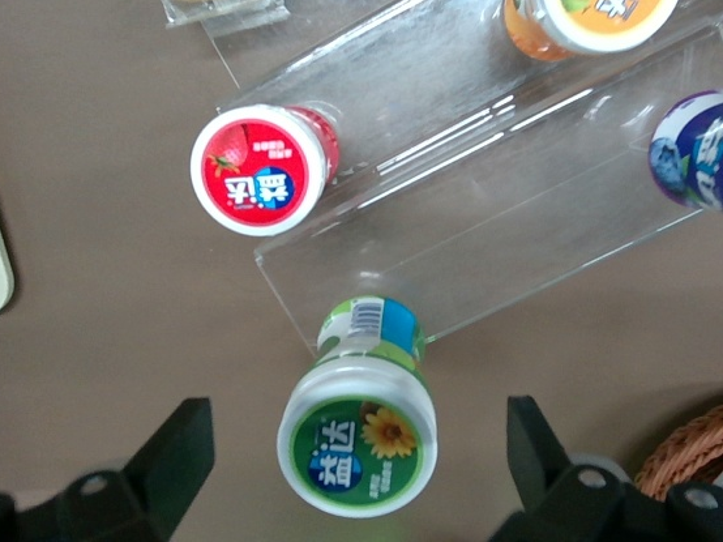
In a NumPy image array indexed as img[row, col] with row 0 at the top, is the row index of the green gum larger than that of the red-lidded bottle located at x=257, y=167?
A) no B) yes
B

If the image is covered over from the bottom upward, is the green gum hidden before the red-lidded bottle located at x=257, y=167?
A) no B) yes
B

